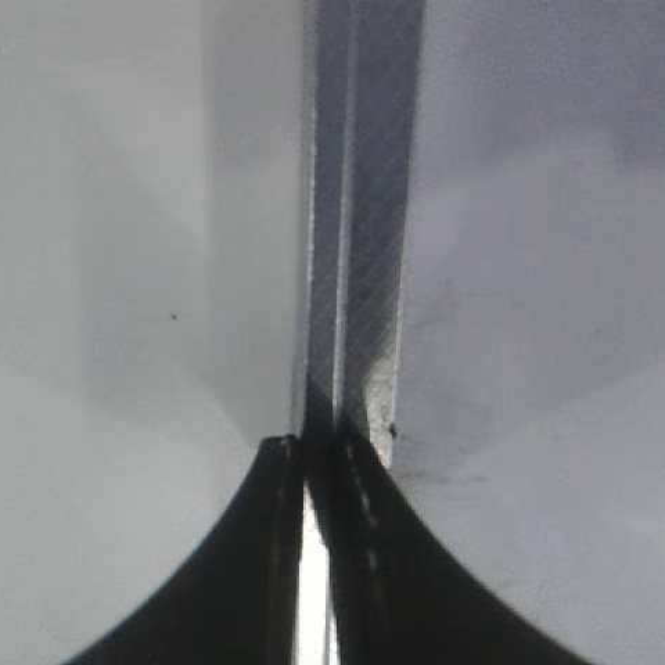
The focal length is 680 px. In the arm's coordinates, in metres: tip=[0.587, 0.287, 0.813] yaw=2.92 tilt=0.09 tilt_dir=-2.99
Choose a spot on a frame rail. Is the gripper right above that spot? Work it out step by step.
Frame rail: at (367, 208)
Where the gripper would land: (315, 486)
Gap right in the image ~ 0.008 m
Gap up in the image ~ 0.053 m
Image right, in the arm's axes = (cos(yaw), sin(yaw)) = (cos(2.92), sin(2.92)) = (-0.976, 0.220)
Image up, in the arm's axes = (-sin(yaw), cos(yaw)) = (-0.220, -0.976)
Move = gap right * image right + gap up * image up = 0.008 * (-0.976, 0.220) + 0.053 * (-0.220, -0.976) = (-0.019, -0.050) m
New position = tip + move = (0.587, 0.287) + (-0.019, -0.050) = (0.568, 0.237) m
Length of the move = sqrt((-0.019)**2 + (-0.050)**2) = 0.053 m
Lined up (within 0.02 m)? 0.053 >= 0.02, so no
